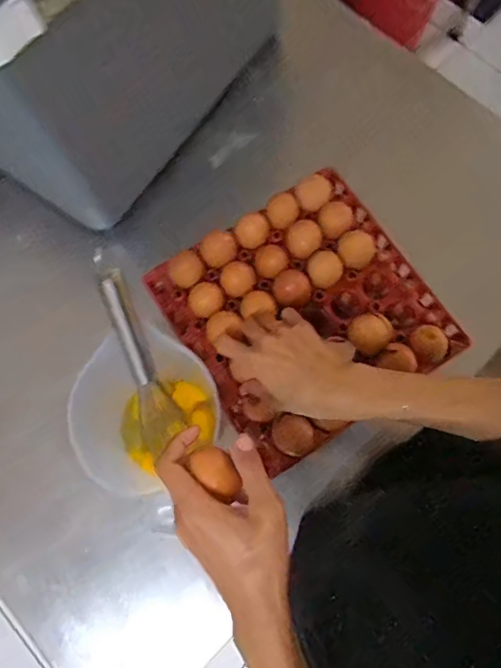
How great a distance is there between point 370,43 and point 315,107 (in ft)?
0.386

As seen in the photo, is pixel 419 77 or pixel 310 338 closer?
pixel 310 338

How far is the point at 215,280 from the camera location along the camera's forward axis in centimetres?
57.8

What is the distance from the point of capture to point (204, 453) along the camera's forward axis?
39.8cm

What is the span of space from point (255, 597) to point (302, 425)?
203 mm

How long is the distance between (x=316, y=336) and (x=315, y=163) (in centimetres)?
39.4

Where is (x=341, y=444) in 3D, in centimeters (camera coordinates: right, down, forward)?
(12.9, 15.7, 68.6)

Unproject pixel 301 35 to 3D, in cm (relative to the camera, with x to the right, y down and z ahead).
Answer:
(7.0, -41.1, 66.7)

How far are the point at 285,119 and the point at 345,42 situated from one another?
14.2cm

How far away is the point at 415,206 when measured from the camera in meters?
0.683

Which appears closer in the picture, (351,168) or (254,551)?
(254,551)

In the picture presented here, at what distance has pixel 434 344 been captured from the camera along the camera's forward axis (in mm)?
540

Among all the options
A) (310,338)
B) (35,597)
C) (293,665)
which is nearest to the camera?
(293,665)

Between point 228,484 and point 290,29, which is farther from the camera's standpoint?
point 290,29

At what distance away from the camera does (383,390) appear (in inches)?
17.11

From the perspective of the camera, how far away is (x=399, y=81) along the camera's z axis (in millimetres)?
605

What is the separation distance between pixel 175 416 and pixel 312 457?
22.7 cm

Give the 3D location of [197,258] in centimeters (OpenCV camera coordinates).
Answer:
(-6.3, -9.1, 57.7)

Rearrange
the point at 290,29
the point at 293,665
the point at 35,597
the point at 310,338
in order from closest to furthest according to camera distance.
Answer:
the point at 293,665, the point at 310,338, the point at 35,597, the point at 290,29

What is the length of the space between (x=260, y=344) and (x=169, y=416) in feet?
0.555

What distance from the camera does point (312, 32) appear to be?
656mm

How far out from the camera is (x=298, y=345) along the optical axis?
46.5 centimetres

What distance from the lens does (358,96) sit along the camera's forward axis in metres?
0.659
